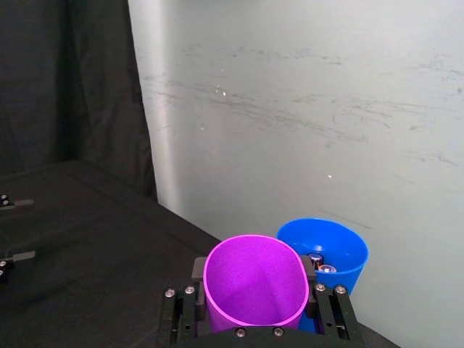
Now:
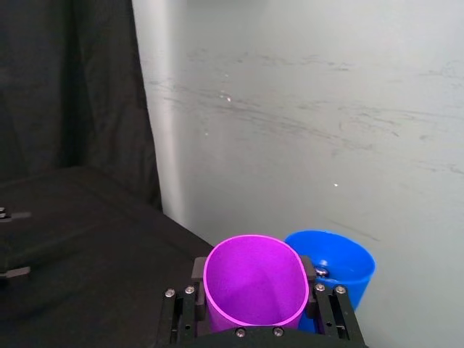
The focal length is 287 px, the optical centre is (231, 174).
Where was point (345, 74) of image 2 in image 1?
[338, 67]
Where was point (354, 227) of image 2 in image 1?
[348, 217]
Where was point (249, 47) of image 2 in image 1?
[244, 42]
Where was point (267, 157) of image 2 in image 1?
[263, 150]
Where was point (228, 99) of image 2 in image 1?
[224, 94]
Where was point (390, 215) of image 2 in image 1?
[382, 205]
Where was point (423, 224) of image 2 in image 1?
[414, 212]
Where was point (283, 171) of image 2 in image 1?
[278, 164]
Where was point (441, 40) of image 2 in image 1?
[429, 34]
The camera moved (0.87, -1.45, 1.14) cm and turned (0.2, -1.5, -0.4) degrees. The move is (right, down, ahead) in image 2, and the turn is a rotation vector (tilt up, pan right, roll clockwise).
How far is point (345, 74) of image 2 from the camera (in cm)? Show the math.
In image 1: (338, 67)
Lens distortion: small
Corrected for the turn = (338, 67) rotated by (-0.2, 1.5, 0.4) degrees = (347, 68)
Parallax in y = 68 - 74 = -6 px, too small to triangulate
Estimated depth ≈ 53.6 cm
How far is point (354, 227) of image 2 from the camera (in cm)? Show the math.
In image 1: (348, 217)
Lens distortion: small
Corrected for the turn = (348, 217) rotated by (-0.2, 1.5, 0.4) degrees = (357, 219)
Parallax in y = 219 - 227 = -8 px, too small to triangulate
Estimated depth ≈ 61.6 cm
